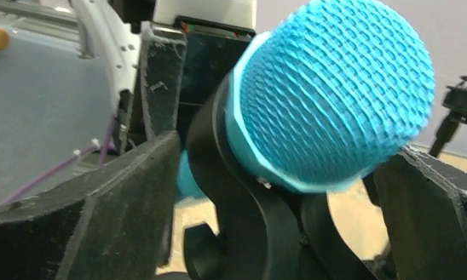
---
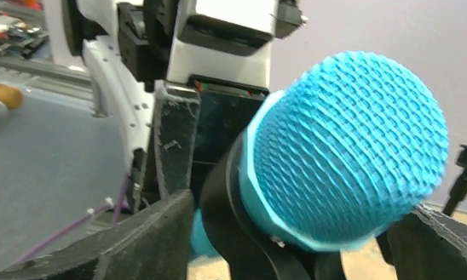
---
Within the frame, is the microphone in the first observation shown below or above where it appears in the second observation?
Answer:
above
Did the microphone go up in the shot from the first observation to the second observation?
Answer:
no
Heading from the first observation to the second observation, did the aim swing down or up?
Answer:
up
